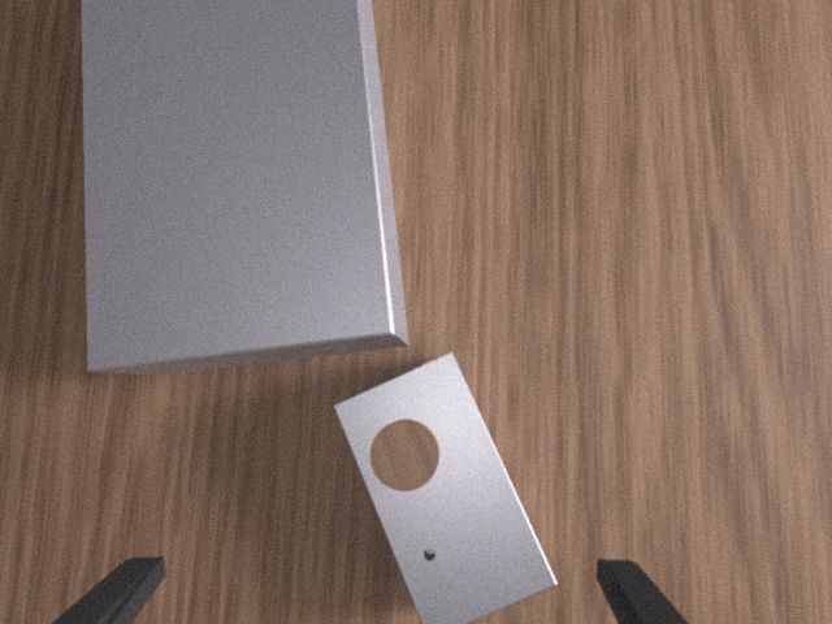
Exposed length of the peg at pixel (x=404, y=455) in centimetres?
0.7
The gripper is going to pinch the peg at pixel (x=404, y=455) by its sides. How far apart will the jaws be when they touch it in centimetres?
2.3
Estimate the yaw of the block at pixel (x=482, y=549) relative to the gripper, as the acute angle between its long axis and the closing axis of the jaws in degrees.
66
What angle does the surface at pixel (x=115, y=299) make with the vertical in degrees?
90
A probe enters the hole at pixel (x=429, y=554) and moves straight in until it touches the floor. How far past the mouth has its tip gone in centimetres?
0.8
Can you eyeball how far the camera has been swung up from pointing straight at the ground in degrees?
10
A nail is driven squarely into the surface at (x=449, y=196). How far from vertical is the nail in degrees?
0
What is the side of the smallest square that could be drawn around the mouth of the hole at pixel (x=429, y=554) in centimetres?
0.4
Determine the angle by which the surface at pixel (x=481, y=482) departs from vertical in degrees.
90
